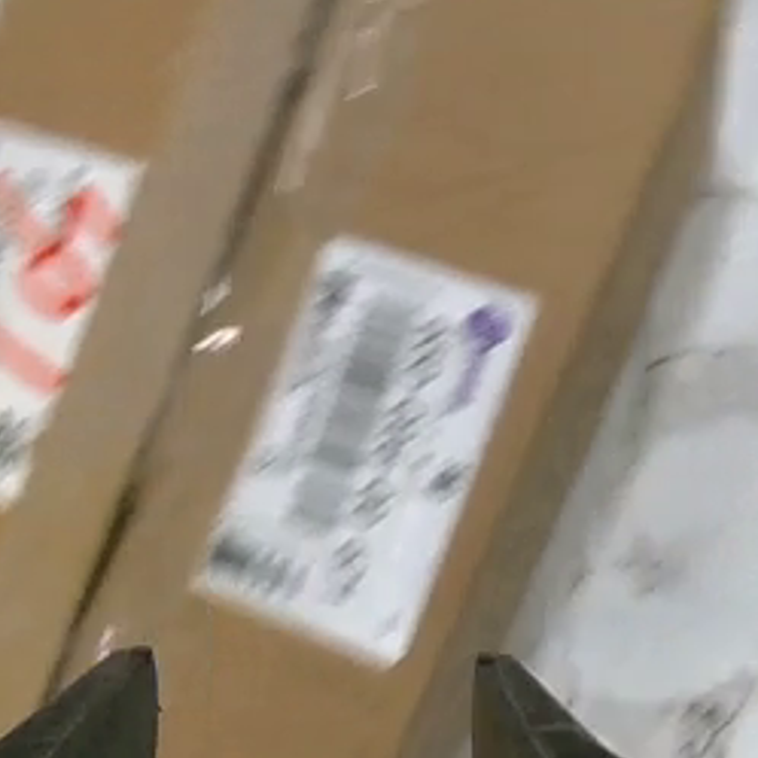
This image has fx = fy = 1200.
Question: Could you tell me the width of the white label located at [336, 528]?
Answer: 4.4 cm

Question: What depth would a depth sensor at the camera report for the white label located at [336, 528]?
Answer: 23.7 cm

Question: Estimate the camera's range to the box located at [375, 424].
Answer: 23.5 cm

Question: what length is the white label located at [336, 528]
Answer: 7.6 cm

